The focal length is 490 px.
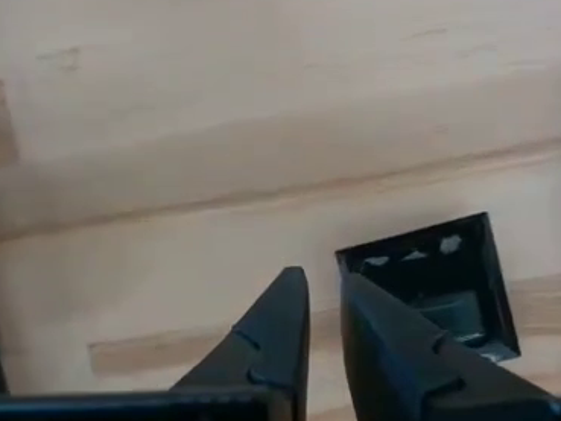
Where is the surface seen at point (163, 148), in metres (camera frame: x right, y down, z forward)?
(-0.051, -0.027, 0.215)

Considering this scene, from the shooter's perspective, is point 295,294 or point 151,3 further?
point 151,3

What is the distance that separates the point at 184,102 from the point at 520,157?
14.3 centimetres

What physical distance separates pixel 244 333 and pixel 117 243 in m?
0.16

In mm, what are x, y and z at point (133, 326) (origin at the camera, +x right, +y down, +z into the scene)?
(-68, 53, 228)

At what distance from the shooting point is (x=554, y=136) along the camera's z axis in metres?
0.20

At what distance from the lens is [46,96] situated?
0.21 meters

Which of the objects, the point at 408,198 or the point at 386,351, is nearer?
the point at 386,351

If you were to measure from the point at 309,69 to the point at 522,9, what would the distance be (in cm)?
8.8

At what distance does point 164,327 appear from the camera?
22.7 centimetres

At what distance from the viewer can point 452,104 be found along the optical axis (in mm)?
202

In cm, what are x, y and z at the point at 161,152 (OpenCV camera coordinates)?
(-5.2, -2.5, 21.5)

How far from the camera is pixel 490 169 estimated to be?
20.5 cm

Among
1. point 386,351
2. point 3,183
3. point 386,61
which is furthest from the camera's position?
point 3,183

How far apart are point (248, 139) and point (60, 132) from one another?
0.08 meters

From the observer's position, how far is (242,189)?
214 millimetres

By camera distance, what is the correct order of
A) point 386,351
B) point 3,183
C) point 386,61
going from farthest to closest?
1. point 3,183
2. point 386,61
3. point 386,351

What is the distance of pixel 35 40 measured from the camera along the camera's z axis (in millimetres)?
212

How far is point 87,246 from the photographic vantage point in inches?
8.82

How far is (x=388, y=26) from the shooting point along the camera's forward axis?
200 mm

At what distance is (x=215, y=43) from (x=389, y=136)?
83 millimetres

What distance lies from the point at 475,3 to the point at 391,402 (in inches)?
7.00

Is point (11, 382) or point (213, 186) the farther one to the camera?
point (11, 382)
